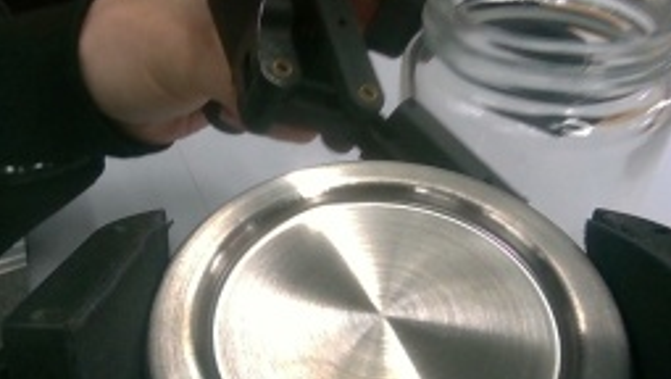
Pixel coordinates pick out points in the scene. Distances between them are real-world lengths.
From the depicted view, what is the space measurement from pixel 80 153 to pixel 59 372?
7.74 inches

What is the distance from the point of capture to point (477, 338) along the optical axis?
0.08 metres

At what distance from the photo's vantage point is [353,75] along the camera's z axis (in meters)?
0.14

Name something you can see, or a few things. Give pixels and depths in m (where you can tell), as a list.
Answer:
- lid (388, 319): 0.079 m
- jar (556, 43)

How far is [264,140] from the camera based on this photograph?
0.41 m

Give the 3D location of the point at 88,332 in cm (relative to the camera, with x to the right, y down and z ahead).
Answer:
(-2.8, 1.6, 6.4)

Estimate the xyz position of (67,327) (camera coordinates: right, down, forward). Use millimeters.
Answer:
(-29, 15, 61)

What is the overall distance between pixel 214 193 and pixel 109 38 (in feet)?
0.56

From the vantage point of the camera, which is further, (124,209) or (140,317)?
(124,209)

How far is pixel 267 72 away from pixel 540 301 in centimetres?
8.1

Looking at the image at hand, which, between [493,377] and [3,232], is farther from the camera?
[3,232]

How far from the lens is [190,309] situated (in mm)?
78

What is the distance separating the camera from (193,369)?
72 millimetres

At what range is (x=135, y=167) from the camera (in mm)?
387

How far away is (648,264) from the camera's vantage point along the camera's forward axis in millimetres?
79

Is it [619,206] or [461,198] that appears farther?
[619,206]

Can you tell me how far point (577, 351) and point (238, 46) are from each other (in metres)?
0.11

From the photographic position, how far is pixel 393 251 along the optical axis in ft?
0.28
